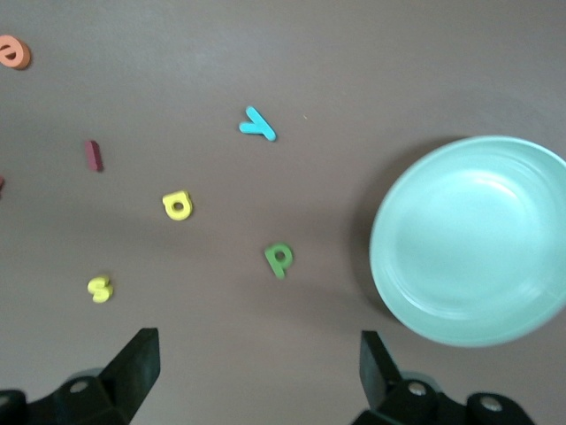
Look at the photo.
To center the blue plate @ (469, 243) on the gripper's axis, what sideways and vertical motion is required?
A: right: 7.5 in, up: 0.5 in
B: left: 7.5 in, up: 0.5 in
A: right: 7.5 in, up: 0.5 in
